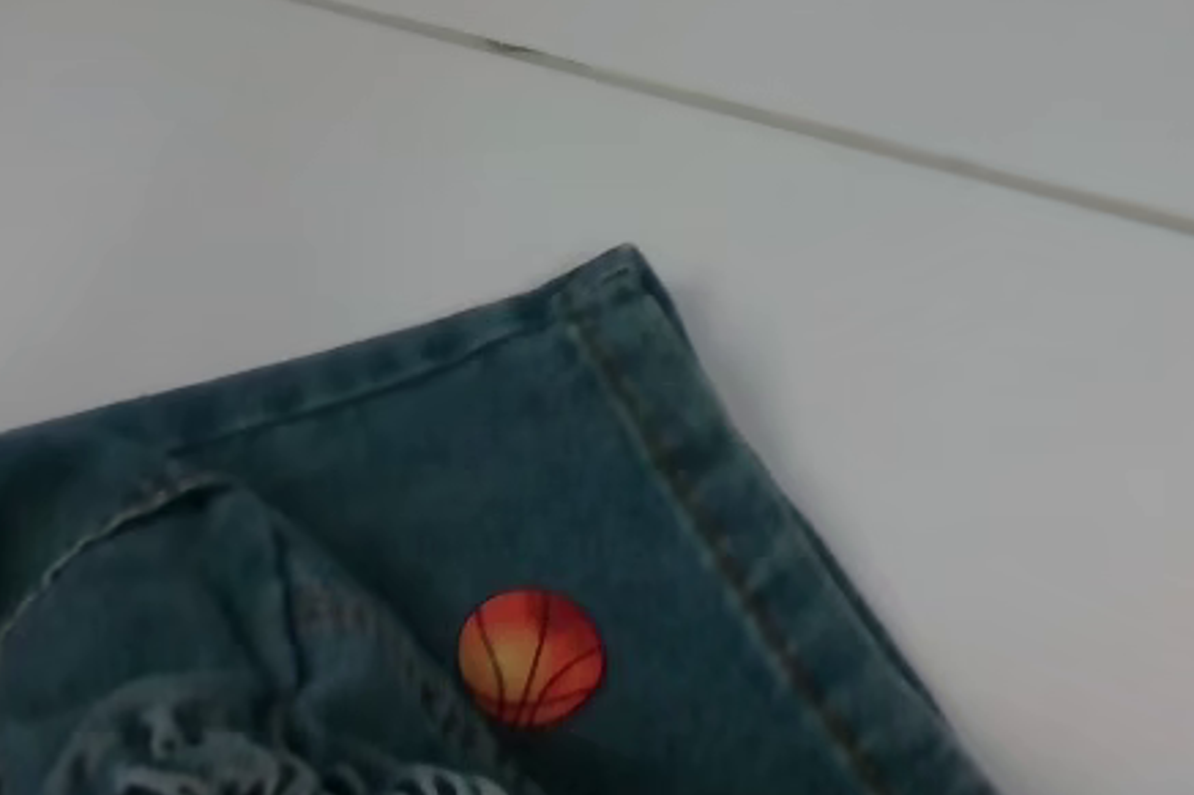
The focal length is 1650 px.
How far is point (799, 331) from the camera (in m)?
0.366
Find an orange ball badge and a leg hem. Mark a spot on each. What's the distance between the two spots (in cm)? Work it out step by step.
Orange ball badge: at (531, 657), depth ≈ 30.7 cm
Leg hem: at (752, 534), depth ≈ 31.7 cm
Offset in the image plane ≈ 4.7 cm
Depth offset = 31.7 - 30.7 = 1.0 cm
Total distance = √(offset in the image plane² + depth offset²) = √(4.7² + 1.0²) = 4.8 cm
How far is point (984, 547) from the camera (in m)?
0.327
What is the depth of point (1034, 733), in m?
0.302
